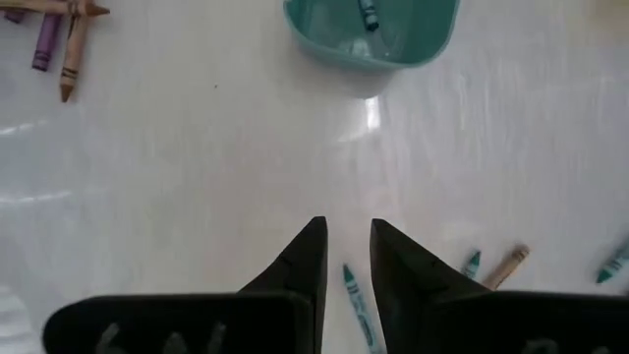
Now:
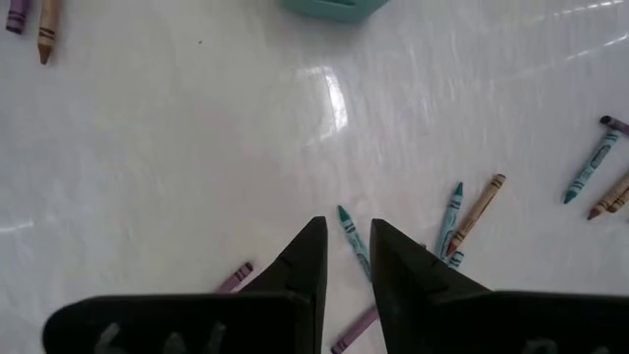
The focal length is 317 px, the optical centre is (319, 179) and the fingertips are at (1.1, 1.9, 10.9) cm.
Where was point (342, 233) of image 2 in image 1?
[346, 294]
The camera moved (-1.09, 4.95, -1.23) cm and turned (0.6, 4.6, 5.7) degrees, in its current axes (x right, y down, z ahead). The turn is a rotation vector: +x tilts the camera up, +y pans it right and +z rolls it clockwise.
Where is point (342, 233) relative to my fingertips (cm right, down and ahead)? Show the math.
In image 1: (346, 294)
Lens distortion: small
With the camera's turn undone = (346, 294) rotated by (-0.6, -4.6, -5.7) degrees = (332, 295)
Parallax in y = 295 - 233 = 62 px
Pixels from centre = 295 - 179 = 116 px
Depth = (focal length · move down - pixels from centre · move ahead) / parallax = (317 · 4.95 - 116 · (-1.23)) / 62 = (1569.15 - (-142.68)) / 62 = 1711.83 / 62 = 27.6 cm
Right of the camera = (x - centre x) · depth / focal length = (342 - 319) · 27.6 / 317 = 2.0 cm
Down from the camera = (y - centre y) · depth / focal length = (233 - 179) · 27.6 / 317 = 4.7 cm
From the fingertips = (right, down, depth) - fingertips = (2.0, 4.7, 27.6) - (1.1, 1.9, 10.9) = (0.9, 2.8, 16.7) cm
Would closing now pinch that exact spot? no
